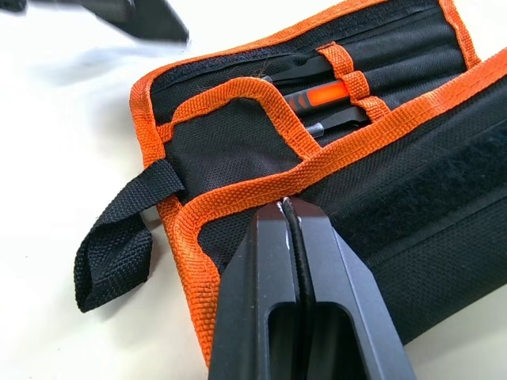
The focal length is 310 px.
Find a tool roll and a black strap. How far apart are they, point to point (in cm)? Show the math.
Tool roll: pixel (407, 178), depth ~ 10.2 cm
Black strap: pixel (112, 264), depth ~ 9.8 cm
Offset in the image plane ~ 10.0 cm
Depth offset = 10.2 - 9.8 = 0.4 cm
Distance = sqrt(offset in the image plane**2 + depth offset**2) = sqrt(10.0**2 + 0.4**2) = 10.0 cm
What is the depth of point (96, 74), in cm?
16.0
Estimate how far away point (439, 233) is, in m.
0.09
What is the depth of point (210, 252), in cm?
10.2
